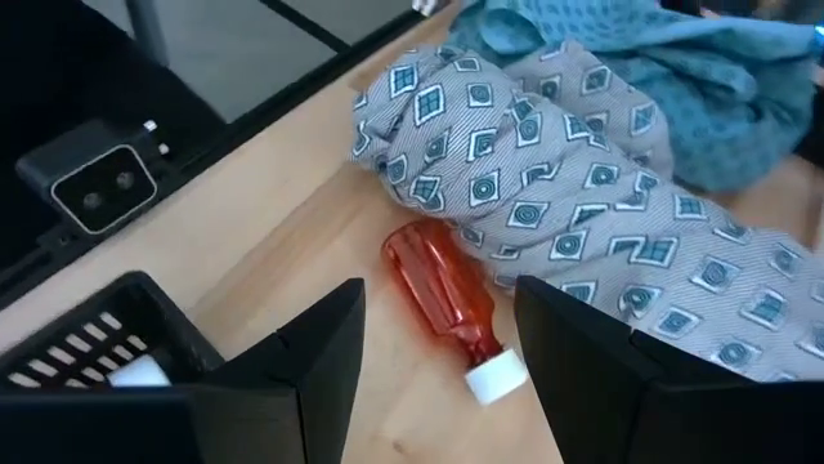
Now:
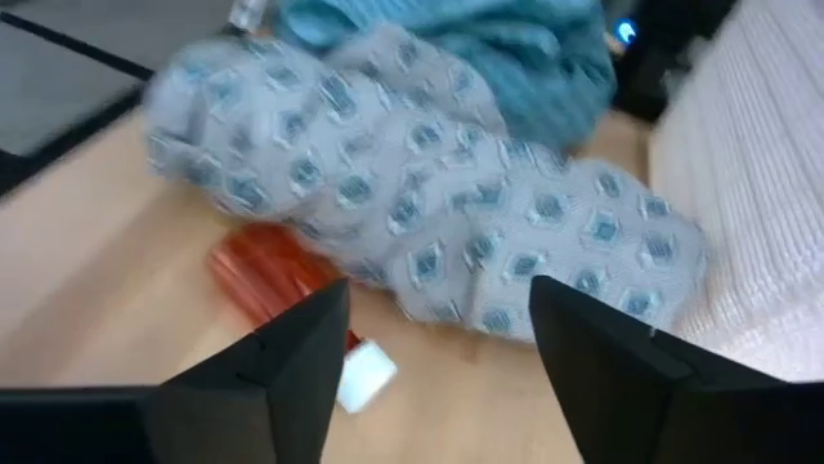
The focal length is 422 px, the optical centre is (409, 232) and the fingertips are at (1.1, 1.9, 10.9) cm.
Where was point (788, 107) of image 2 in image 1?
out of view
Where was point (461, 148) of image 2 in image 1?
[636, 197]
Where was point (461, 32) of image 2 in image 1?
[649, 58]
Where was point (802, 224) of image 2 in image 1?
out of view
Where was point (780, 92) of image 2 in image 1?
out of view
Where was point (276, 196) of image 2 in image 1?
[453, 204]
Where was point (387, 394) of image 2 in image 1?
[518, 394]
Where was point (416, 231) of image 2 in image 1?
[576, 265]
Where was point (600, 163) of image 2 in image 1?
[778, 236]
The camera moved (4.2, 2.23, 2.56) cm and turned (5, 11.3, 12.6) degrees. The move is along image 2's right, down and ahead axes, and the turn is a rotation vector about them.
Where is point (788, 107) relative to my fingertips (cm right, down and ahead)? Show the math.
In image 1: out of view, so can't triangulate
Depth by eye ≈ 21.7 cm
Right of the camera ≈ 19.7 cm
Down from the camera ≈ -6.5 cm
Offset = (right, down, depth) − fingertips = (19.7, -6.5, 21.7) − (1.1, 1.9, 10.9) = (18.6, -8.4, 10.8) cm
Between the fingers? no
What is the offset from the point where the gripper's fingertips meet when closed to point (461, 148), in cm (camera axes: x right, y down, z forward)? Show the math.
In image 1: (636, 197)
Lens distortion: small
With the camera's turn undone = (636, 197) rotated by (-5, -11.3, -12.6) degrees = (529, 199)
Shift in x = 529 − 461 = 68 px
Pixels from centre = 529 − 409 = 120 px
Depth = (focal length × move right − pixels from centre × move ahead) ÷ shift = (422 × 4.2 − 120 × 2.56) ÷ 68 = (1772.4 − 307.2) ÷ 68 = 1465.2 ÷ 68 = 21.5 cm
Right of the camera = (x − centre x) × depth ÷ focal length = (461 − 409) × 21.5 ÷ 422 = 2.6 cm
Down from the camera = (y − centre y) × depth ÷ focal length = (148 − 232) × 21.5 ÷ 422 = -4.3 cm
Offset = (right, down, depth) − fingertips = (2.6, -4.3, 21.5) − (1.1, 1.9, 10.9) = (1.5, -6.2, 10.6) cm
Between the fingers? no
